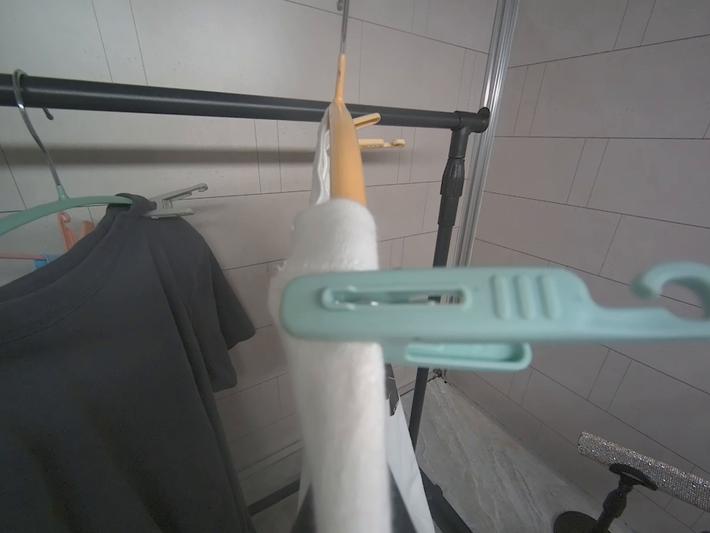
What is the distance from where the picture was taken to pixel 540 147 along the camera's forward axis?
26.82 inches

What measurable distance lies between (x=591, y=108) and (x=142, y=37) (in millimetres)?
760

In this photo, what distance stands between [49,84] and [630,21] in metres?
0.819

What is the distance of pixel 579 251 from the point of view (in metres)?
0.643

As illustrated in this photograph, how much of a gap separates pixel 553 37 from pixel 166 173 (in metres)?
0.779

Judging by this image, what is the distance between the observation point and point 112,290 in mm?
258

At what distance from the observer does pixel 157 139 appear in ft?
1.372

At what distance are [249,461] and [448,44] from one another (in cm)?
95.0

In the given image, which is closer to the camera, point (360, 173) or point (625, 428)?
point (360, 173)

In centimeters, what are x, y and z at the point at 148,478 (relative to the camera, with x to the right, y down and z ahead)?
(-18.5, 17.8, 25.9)

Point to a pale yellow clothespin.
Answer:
(374, 143)

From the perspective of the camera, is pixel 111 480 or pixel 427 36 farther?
pixel 427 36

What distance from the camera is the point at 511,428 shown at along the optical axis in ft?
2.708

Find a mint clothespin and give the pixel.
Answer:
(482, 314)

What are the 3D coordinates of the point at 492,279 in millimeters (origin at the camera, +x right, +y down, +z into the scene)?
(27, 3, 59)

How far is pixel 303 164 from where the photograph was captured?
1.756 ft

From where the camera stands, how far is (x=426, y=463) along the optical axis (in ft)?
2.244

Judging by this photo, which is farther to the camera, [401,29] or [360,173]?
[401,29]

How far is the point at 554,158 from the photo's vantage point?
661 millimetres
